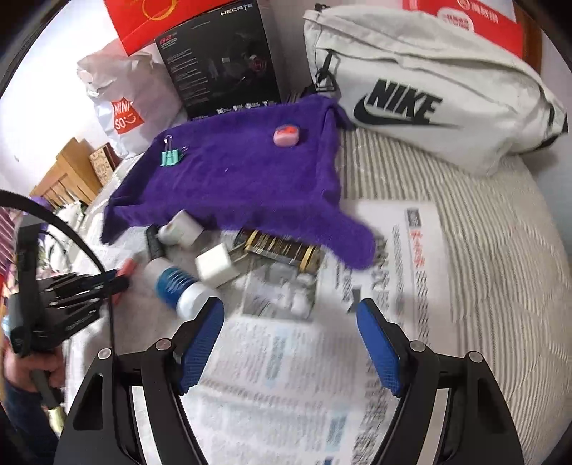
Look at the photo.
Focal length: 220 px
### Which is more close to camera, pixel 179,104 or pixel 271,270?
pixel 271,270

### how much deeper in the frame is pixel 364,146 than pixel 300,416
Use cm.
14.4cm

### Is pixel 158,265 nearer to the camera than pixel 394,328, or the other way round?
pixel 394,328

### From the camera, how far is pixel 201,423? Use cm.
12.4cm

### If you stretched a string from pixel 158,265 straight to pixel 201,423, how long would it be? Use cm.
14.7cm

